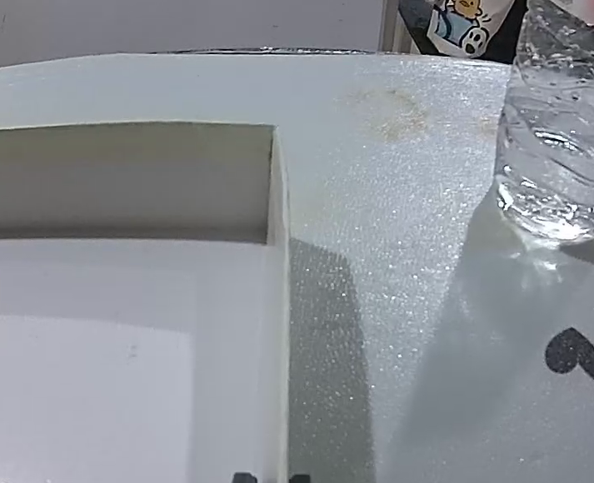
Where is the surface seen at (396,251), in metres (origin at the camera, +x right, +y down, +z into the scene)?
(0.042, 0.004, 0.257)

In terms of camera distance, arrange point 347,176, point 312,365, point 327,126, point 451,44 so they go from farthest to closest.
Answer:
1. point 451,44
2. point 327,126
3. point 347,176
4. point 312,365

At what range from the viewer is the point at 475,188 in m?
0.293

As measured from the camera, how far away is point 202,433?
7.40 inches

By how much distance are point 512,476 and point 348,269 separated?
0.343 feet

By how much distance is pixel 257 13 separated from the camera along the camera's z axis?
1024mm

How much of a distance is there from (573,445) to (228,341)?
0.127m

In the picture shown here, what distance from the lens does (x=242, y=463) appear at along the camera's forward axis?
180mm

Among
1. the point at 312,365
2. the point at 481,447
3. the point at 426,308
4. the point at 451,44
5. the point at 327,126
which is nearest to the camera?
the point at 481,447

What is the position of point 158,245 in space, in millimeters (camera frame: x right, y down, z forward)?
(-57, 1, 251)

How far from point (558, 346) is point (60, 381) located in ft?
0.608

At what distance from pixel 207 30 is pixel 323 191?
84.6 centimetres

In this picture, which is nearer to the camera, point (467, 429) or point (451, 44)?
point (467, 429)

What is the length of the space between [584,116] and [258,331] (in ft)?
0.508

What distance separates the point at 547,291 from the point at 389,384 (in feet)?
0.284

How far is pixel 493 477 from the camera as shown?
0.181 meters

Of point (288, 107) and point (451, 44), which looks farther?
point (451, 44)

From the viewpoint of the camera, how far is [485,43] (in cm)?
98.3

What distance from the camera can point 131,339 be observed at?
0.705ft

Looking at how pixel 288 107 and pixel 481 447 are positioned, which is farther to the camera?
pixel 288 107

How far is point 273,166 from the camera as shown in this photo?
0.222 metres

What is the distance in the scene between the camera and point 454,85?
0.372 m

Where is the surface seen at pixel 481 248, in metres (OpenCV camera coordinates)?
(0.080, 0.002, 0.261)
